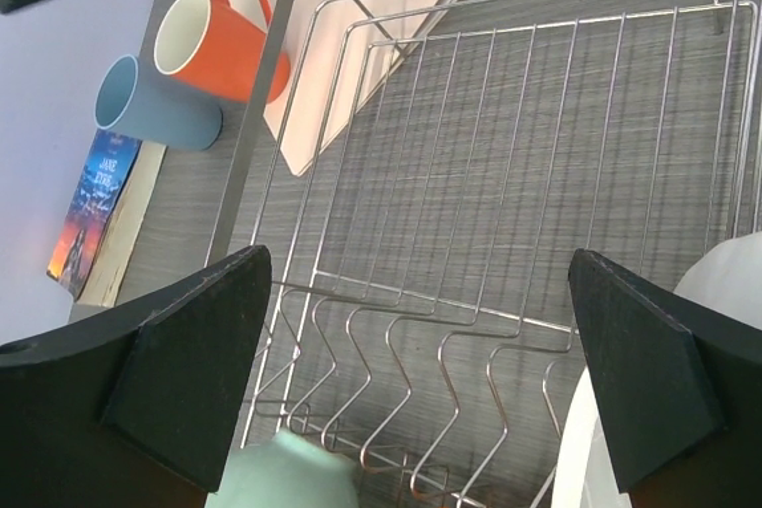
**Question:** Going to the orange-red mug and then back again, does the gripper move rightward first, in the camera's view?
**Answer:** no

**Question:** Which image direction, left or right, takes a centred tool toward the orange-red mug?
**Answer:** left

